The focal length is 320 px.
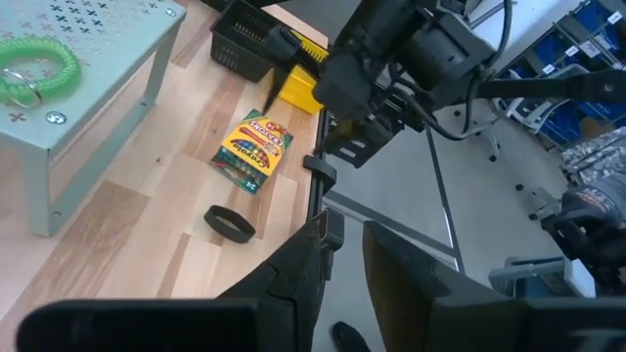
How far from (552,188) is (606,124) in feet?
4.265

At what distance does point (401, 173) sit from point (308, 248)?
2324 mm

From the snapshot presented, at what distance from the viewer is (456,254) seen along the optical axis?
2091 millimetres

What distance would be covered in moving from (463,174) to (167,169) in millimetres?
2922

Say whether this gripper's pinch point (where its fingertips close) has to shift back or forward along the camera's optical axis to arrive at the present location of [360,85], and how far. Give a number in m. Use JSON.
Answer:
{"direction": "forward", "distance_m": 0.202}

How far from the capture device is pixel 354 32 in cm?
32.0

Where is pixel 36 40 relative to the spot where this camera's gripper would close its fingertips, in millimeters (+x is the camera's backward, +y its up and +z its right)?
(-93, 109, -190)

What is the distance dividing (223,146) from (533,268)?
50.03 inches

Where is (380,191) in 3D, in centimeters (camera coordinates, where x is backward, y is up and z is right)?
(-205.6, -7.8, 42.7)

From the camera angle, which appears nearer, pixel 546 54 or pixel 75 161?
pixel 75 161

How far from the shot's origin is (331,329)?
4.360ft

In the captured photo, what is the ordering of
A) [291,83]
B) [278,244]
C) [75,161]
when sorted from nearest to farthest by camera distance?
[75,161] → [278,244] → [291,83]

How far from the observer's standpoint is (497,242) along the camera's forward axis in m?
2.485

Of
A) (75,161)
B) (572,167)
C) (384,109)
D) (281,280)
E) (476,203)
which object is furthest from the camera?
(572,167)

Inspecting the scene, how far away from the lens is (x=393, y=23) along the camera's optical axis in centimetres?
30.0

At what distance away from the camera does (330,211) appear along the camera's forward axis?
385 mm

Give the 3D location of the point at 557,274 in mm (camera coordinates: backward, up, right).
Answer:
(-1088, -331, 841)

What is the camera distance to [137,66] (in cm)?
25.3

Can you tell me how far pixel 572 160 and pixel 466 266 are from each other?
1779 millimetres

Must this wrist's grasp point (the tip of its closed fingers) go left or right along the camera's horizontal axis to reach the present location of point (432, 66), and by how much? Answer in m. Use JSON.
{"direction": "right", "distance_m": 0.100}

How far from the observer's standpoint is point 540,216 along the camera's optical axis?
317.0cm

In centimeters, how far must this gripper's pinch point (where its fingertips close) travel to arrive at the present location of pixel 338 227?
27.1

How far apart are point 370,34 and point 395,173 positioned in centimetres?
202.9

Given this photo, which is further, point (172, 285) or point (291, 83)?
point (291, 83)

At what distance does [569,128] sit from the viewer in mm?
4316

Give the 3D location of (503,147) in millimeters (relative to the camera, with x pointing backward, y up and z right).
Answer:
(-3695, 376, 2212)
